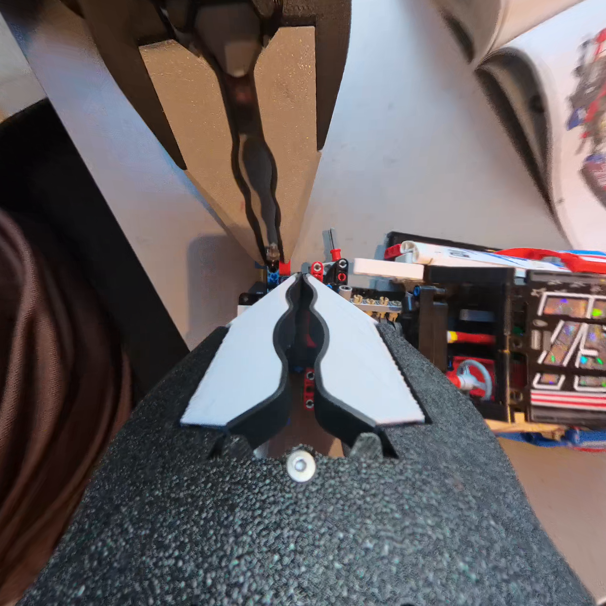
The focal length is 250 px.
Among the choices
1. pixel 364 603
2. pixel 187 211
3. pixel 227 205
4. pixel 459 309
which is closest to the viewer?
pixel 364 603

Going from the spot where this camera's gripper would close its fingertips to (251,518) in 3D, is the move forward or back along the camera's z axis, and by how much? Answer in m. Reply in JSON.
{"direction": "back", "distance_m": 0.108}

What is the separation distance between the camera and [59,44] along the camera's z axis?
165 millimetres

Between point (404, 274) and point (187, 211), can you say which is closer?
point (404, 274)

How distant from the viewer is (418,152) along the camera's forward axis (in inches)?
7.65

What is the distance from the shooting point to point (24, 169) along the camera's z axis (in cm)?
23.8

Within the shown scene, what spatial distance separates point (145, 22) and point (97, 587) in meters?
0.15

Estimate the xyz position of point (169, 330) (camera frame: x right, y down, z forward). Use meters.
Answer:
(-0.128, 0.027, 0.242)

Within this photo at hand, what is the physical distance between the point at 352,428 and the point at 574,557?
0.28 meters

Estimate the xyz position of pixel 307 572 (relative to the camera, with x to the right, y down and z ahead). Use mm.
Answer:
(1, 41, 39)

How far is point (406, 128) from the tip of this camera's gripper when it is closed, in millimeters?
149

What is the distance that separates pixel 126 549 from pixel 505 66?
1.050 feet

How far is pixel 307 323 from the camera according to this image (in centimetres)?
14.8

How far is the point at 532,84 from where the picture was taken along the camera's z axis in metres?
0.19

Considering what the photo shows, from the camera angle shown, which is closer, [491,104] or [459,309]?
[459,309]

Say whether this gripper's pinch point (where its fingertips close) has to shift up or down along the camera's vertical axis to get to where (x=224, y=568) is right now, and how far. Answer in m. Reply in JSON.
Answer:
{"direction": "down", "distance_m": 0.055}

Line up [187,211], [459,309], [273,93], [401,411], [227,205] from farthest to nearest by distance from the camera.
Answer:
[187,211] > [459,309] > [227,205] > [273,93] > [401,411]

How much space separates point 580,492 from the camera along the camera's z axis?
0.647ft

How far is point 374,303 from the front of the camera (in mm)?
150

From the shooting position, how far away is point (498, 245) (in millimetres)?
199

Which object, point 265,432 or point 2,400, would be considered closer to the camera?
point 265,432

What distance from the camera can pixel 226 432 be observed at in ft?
0.20

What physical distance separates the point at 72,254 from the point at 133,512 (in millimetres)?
277

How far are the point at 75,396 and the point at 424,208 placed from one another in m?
0.30

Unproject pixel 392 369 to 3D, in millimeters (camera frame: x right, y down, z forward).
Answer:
(27, 21, 78)

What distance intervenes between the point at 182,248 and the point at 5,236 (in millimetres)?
140

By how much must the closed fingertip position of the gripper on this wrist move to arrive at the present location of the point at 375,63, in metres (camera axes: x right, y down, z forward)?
(0.056, -0.168, 0.040)
